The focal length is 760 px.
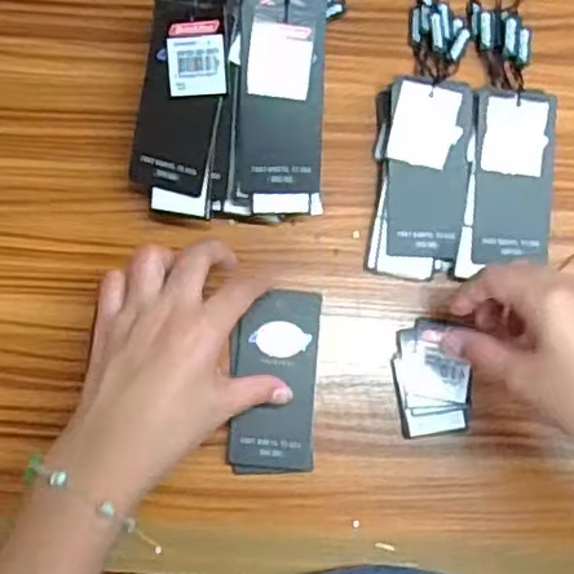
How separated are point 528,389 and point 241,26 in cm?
25.7

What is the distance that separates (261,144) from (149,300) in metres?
0.125

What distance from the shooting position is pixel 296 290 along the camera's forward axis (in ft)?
1.583

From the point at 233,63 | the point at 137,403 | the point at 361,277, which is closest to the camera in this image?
the point at 137,403

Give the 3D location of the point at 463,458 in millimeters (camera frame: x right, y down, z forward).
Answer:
(111, 108, 482)

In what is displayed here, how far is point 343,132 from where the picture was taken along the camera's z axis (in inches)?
20.04

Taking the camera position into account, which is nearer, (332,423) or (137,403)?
(137,403)

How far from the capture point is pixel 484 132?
48.0cm

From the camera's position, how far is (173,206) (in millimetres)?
469

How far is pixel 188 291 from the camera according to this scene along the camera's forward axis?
0.405 m

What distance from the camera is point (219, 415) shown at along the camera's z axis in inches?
15.59

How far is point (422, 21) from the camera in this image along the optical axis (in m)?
0.513

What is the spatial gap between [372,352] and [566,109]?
0.211m

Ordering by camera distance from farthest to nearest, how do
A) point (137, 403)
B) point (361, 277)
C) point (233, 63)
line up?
point (361, 277), point (233, 63), point (137, 403)

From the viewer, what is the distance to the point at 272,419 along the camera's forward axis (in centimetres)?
46.8

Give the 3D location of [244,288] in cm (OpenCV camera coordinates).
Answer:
(-2.3, 0.1, 42.2)

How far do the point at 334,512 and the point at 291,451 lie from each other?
0.046 m

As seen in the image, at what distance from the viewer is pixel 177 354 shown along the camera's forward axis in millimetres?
379

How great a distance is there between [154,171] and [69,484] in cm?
20.1

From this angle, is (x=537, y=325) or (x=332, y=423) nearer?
(x=537, y=325)

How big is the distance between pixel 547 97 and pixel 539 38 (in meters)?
0.062

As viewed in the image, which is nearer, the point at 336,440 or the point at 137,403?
the point at 137,403

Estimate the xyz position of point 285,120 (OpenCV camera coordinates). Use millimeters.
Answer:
(-1, -100, 459)
